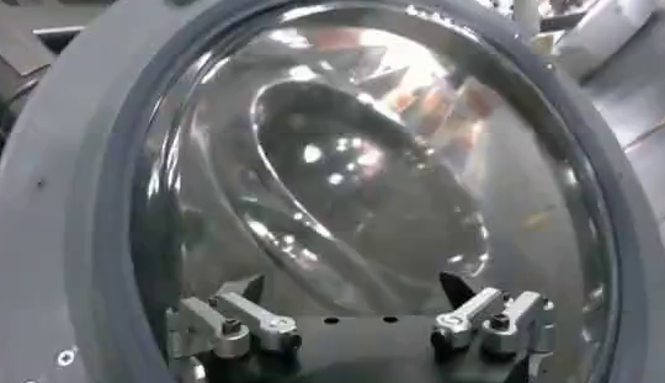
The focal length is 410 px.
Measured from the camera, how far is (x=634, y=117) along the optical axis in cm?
148.0

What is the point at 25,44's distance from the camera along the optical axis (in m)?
0.414

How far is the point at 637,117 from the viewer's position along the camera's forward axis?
1.460 meters

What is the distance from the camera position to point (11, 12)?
429mm
